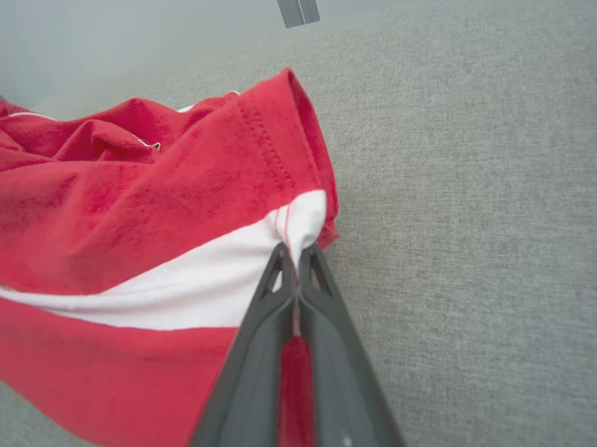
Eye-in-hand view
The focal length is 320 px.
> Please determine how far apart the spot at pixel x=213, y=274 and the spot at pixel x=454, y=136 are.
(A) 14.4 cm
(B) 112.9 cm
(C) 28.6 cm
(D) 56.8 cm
(A)
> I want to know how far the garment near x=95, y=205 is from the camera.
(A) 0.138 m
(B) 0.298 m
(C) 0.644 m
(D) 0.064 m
(A)
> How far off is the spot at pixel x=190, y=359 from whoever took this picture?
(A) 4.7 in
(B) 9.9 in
(A)
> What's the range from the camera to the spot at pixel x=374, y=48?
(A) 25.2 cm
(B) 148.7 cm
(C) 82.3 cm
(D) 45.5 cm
(A)
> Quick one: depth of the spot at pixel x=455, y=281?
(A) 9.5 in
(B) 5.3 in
(B)
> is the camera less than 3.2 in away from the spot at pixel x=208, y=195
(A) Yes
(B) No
(B)
